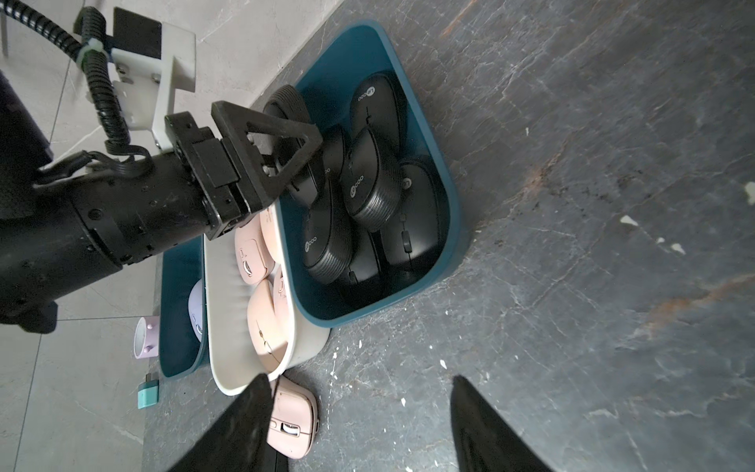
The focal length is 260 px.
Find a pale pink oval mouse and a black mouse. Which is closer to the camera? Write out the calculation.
Pale pink oval mouse: at (255, 261), depth ≈ 35.5 cm
Black mouse: at (378, 100), depth ≈ 25.8 cm
Depths: 25.8 < 35.5
Closer: black mouse
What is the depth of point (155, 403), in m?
0.566
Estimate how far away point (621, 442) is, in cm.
15.2
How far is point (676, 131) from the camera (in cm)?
15.6
